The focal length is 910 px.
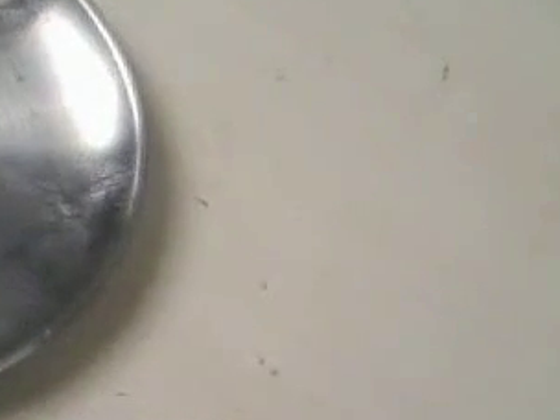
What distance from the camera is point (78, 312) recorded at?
30.0cm

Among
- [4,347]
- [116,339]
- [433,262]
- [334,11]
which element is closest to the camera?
[4,347]

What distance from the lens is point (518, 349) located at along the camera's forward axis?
382 millimetres

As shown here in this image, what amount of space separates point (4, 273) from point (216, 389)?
0.086m

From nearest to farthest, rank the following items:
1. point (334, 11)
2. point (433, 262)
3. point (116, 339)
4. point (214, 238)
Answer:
1. point (116, 339)
2. point (214, 238)
3. point (433, 262)
4. point (334, 11)

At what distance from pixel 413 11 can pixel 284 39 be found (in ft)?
0.236

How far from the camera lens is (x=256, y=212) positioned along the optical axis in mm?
363

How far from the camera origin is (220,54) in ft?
1.275

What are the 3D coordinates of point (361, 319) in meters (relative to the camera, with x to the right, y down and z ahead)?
(0.032, 0.043, 0.360)

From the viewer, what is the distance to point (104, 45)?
34.6 cm

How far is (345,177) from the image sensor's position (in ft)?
1.267

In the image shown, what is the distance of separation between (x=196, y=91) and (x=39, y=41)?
0.067 metres

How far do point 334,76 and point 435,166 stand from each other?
0.194ft

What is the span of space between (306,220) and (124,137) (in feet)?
0.273

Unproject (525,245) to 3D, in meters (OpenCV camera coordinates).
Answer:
(0.105, 0.016, 0.406)

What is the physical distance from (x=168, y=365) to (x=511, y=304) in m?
0.152

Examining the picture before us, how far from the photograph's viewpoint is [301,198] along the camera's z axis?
0.373 m

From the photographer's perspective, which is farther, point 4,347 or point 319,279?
point 319,279

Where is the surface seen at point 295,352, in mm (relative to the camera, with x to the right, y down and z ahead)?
(6, 54, 343)

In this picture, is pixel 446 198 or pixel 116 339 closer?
pixel 116 339

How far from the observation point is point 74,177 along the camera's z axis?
0.328 m

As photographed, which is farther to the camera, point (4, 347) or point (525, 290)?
point (525, 290)

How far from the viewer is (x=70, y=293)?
0.304m
